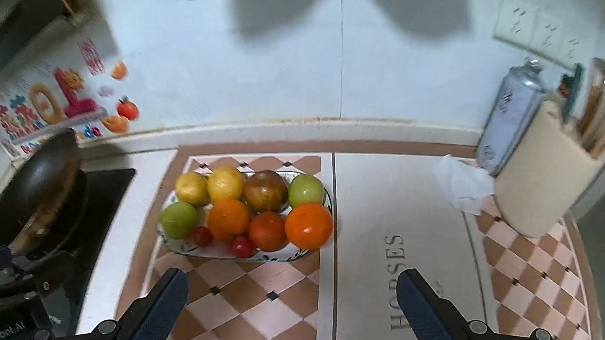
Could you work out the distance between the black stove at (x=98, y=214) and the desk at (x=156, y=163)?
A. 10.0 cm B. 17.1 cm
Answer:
B
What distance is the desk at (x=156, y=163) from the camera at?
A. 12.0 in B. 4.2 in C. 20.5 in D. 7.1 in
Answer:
C
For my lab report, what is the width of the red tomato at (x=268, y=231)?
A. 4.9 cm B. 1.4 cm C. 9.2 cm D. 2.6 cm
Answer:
A
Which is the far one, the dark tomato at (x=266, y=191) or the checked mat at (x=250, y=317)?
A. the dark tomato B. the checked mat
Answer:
A
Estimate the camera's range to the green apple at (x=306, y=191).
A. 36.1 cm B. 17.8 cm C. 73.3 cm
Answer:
A
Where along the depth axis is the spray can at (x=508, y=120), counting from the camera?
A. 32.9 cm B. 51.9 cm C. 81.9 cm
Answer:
A
